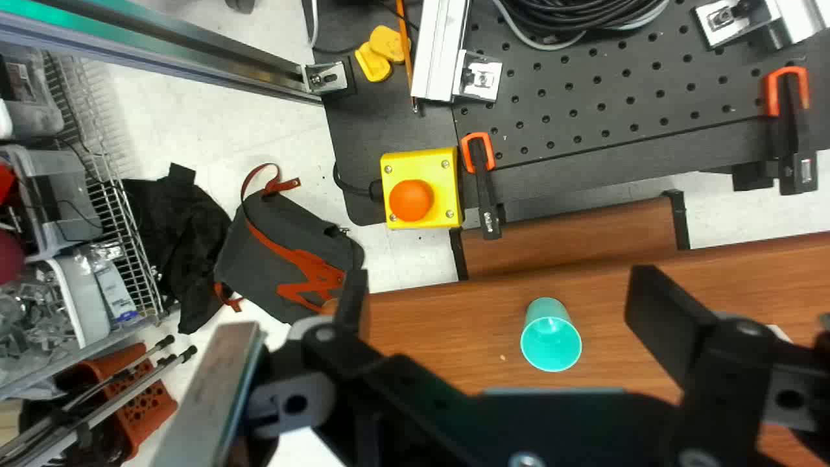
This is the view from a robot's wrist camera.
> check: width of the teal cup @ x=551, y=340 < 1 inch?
no
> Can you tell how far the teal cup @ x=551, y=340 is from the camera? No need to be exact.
41 centimeters
